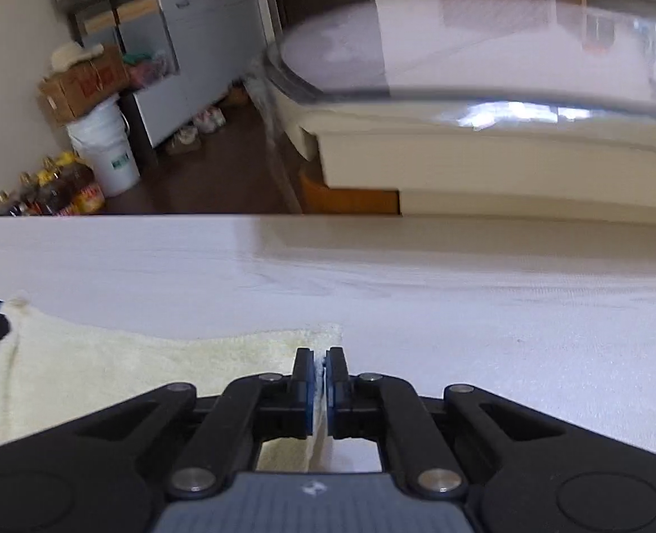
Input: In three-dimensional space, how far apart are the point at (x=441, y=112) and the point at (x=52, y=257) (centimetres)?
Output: 35.1
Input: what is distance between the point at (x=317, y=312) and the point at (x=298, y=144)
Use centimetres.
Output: 12.4
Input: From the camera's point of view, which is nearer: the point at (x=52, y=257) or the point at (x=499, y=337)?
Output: point at (x=499, y=337)
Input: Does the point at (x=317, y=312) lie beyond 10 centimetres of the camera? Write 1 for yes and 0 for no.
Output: 1
